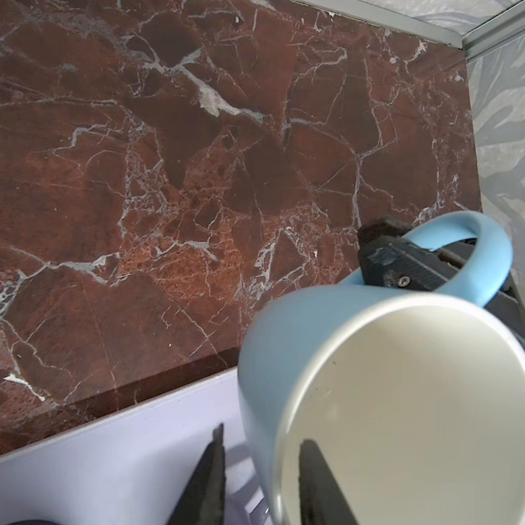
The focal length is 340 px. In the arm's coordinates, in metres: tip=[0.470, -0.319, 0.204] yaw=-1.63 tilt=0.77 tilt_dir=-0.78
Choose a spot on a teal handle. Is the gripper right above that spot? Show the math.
Teal handle: at (475, 285)
Spot straight below the gripper: (124, 358)
Error right in the image ≈ 0.059 m
Error up in the image ≈ 0.046 m
Image right, in the arm's axes = (cos(yaw), sin(yaw)) = (cos(-1.63), sin(-1.63)) = (-0.059, -0.998)
Image up, in the arm's axes = (-sin(yaw), cos(yaw)) = (0.998, -0.059)
Move = error right × image right + error up × image up = 0.059 × (-0.059, -0.998) + 0.046 × (0.998, -0.059) = (0.042, -0.062) m
New position = tip + move = (0.470, -0.319) + (0.042, -0.062) = (0.512, -0.381) m
Distance to move = √(0.042² + (-0.062)²) = 0.075 m
Lined up (within 0.02 m)? 0.075 ≥ 0.02, so no
